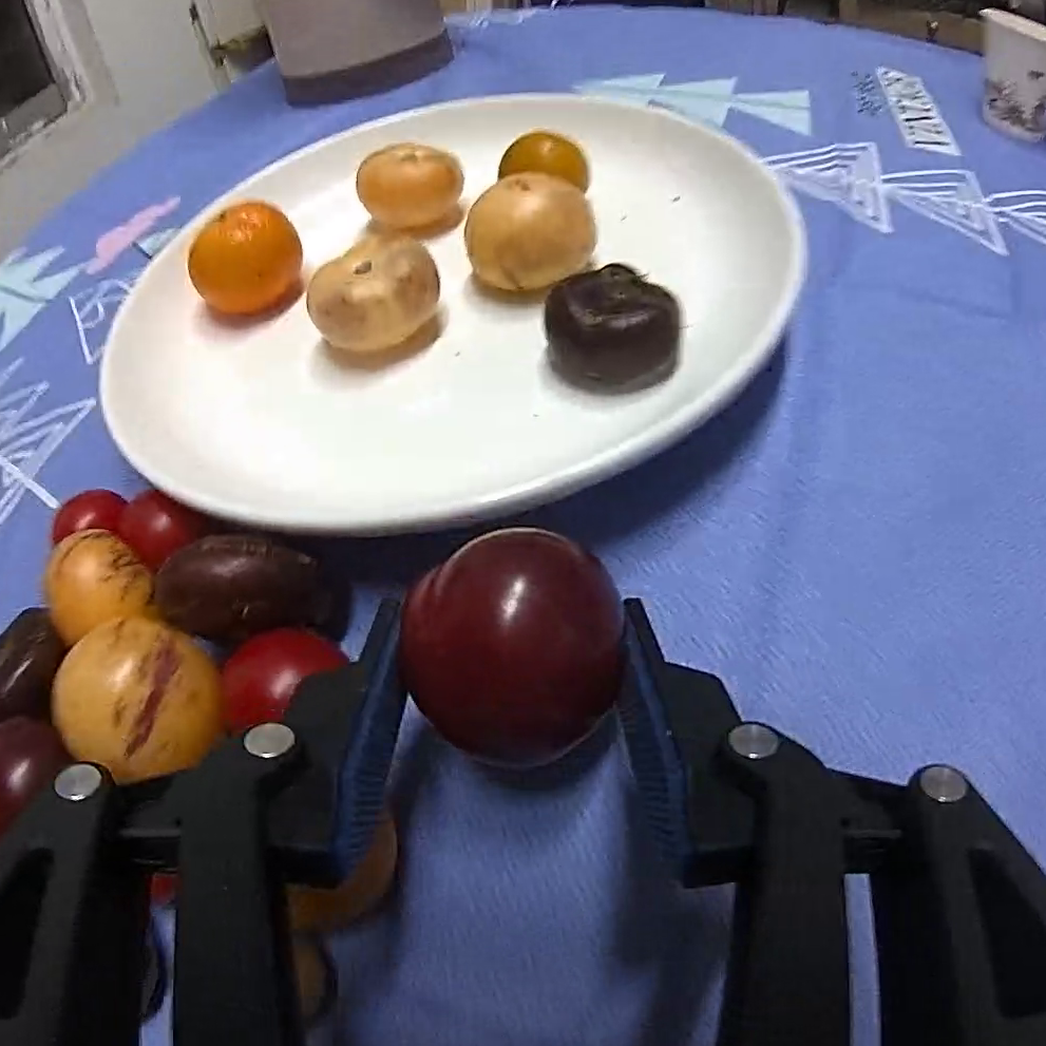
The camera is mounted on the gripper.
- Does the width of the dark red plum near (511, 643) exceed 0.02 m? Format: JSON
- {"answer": true}
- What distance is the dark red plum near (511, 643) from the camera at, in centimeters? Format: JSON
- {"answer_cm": 9.5}
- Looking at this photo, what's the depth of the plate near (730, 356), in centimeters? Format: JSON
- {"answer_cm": 16.3}
